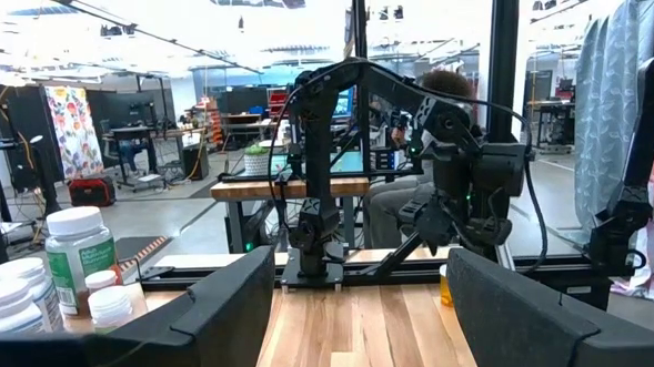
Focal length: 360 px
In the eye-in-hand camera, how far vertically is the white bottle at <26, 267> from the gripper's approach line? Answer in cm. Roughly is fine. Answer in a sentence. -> From the hand camera's perspective, the white bottle at <26, 267> is offset from the gripper centerline by 12 centimetres down.
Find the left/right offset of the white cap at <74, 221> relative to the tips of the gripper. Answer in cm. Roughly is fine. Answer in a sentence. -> Seen from the wrist camera, the white cap at <74, 221> is offset from the fingertips by 29 centimetres left.
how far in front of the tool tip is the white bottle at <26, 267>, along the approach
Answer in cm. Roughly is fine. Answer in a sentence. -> Projected onto the approach axis, the distance from the fingertips to the white bottle at <26, 267> comes to 21 centimetres.
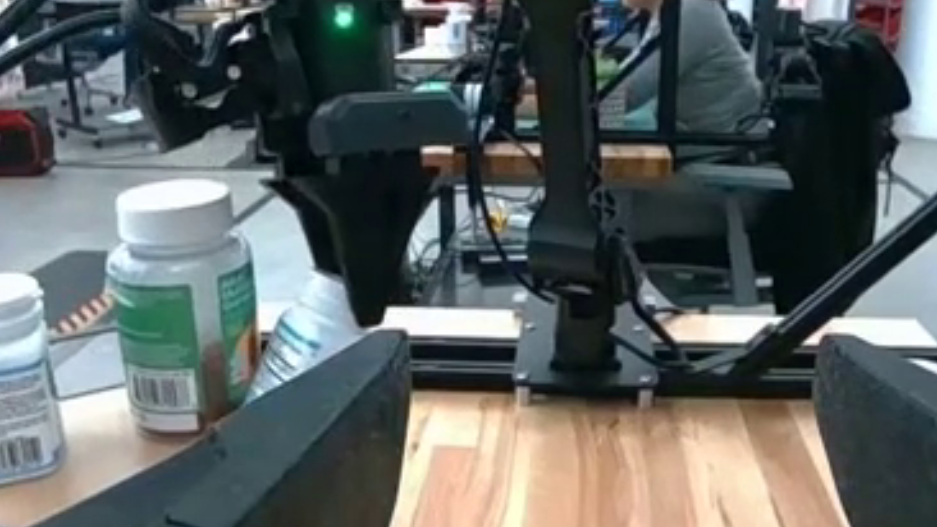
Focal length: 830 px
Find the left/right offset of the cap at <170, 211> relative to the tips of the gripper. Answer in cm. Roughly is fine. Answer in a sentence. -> Seen from the wrist camera, the cap at <170, 211> is offset from the fingertips by 19 centimetres left.
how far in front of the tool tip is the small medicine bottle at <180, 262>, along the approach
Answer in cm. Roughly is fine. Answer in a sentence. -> Projected onto the approach axis, the distance from the fingertips to the small medicine bottle at <180, 262> comes to 26 centimetres.
